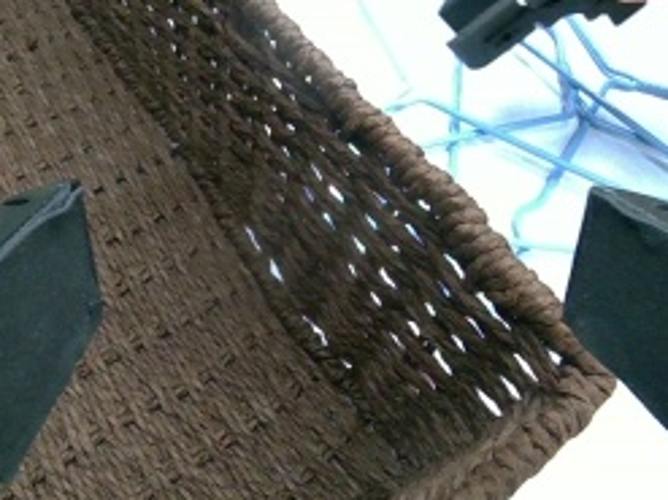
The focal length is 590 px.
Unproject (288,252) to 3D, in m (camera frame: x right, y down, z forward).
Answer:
(-0.018, 0.001, 0.227)

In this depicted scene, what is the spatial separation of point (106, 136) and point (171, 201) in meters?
0.050

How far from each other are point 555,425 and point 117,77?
27.2 cm

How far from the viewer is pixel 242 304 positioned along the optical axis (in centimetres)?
24.4

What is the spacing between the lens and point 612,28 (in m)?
0.427

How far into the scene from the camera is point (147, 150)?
0.915 ft

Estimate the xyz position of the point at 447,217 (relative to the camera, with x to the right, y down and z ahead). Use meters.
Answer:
(0.027, -0.008, 0.143)

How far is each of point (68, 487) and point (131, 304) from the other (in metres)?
0.073

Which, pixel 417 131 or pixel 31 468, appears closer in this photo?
pixel 31 468

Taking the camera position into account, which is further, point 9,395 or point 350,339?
point 350,339

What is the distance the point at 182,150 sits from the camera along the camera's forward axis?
277 mm

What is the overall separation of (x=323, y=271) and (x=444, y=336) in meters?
0.059

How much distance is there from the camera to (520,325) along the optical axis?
0.136 meters

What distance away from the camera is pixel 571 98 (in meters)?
0.372

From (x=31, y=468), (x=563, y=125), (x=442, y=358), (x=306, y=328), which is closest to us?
(x=442, y=358)

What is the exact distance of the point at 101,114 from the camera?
28.6 centimetres

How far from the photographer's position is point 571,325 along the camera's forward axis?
0.100 m

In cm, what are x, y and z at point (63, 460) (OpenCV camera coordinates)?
(-9.5, 7.4, 19.7)

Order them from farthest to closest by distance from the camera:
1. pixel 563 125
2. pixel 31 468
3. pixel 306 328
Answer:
pixel 563 125 → pixel 306 328 → pixel 31 468

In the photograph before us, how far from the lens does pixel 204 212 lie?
0.266 m

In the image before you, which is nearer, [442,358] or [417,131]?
[442,358]

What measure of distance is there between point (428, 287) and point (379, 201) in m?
0.027

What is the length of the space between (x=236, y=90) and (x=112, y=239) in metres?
0.092
